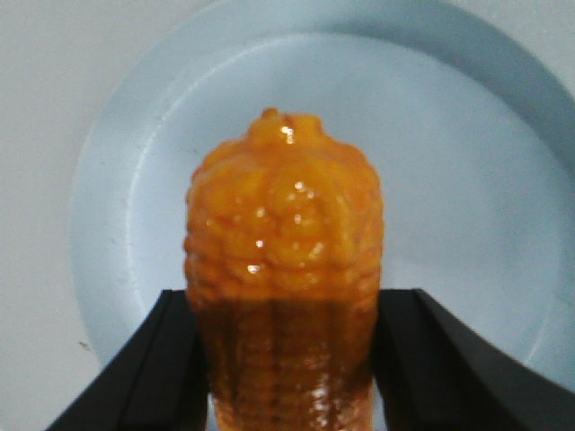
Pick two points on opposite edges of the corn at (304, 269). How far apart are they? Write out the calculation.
Physical span: about 4.2 cm
Edges: (185, 269), (380, 269)
Span in the image = 380 - 185 = 195 px
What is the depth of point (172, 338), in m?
0.092
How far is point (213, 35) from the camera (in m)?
0.150
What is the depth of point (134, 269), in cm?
18.0
